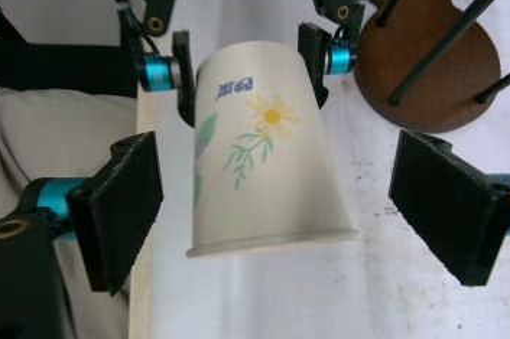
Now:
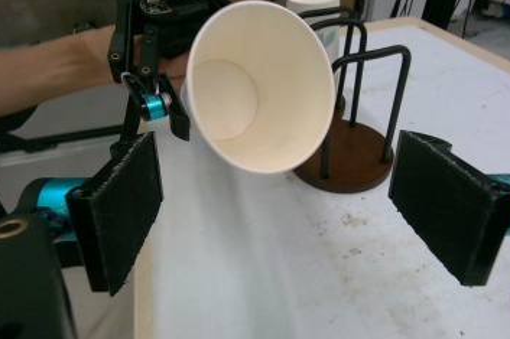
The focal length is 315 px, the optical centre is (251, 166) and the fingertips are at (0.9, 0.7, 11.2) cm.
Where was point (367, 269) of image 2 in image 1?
[395, 235]
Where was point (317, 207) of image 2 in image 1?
[367, 138]
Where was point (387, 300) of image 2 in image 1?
[402, 275]
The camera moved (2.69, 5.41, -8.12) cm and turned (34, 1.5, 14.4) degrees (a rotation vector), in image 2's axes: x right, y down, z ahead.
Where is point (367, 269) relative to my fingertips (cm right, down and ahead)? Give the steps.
Match in image 1: (395, 235)
Lens distortion: small
With the camera's turn undone = (395, 235) rotated by (-34, -1.5, -14.4) degrees = (478, 429)
Shift in y = 429 − 269 = 160 px
Pixels from centre = 429 − 166 = 263 px
Depth = (focal length × move down − pixels from centre × move ahead) ÷ shift = (315 × 5.41 − 263 × (-8.12)) ÷ 160 = (1704.15 − (-2135.56)) ÷ 160 = 3839.71 ÷ 160 = 24.0 cm
Right of the camera = (x − centre x) × depth ÷ focal length = (367 − 251) × 24.0 ÷ 315 = 8.8 cm
Down from the camera = (y − centre y) × depth ÷ focal length = (269 − 166) × 24.0 ÷ 315 = 7.8 cm
Offset = (right, down, depth) − fingertips = (8.8, 7.8, 24.0) − (0.9, 0.7, 11.2) = (7.9, 7.1, 12.8) cm
Would closing now pinch that exact spot? no
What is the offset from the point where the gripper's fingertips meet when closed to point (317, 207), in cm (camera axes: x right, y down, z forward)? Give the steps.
Match in image 1: (367, 138)
Lens distortion: small
With the camera's turn undone = (367, 138) rotated by (-34, -1.5, -14.4) degrees = (383, 304)
Shift in y = 304 − 207 = 97 px
Pixels from centre = 304 − 166 = 138 px
Depth = (focal length × move down − pixels from centre × move ahead) ÷ shift = (315 × 5.41 − 138 × (-8.12)) ÷ 97 = (1704.15 − (-1120.56)) ÷ 97 = 2824.71 ÷ 97 = 29.1 cm
Right of the camera = (x − centre x) × depth ÷ focal length = (317 − 251) × 29.1 ÷ 315 = 6.1 cm
Down from the camera = (y − centre y) × depth ÷ focal length = (207 − 166) × 29.1 ÷ 315 = 3.8 cm
Offset = (right, down, depth) − fingertips = (6.1, 3.8, 29.1) − (0.9, 0.7, 11.2) = (5.2, 3.1, 17.9) cm
Would closing now pinch that exact spot? no
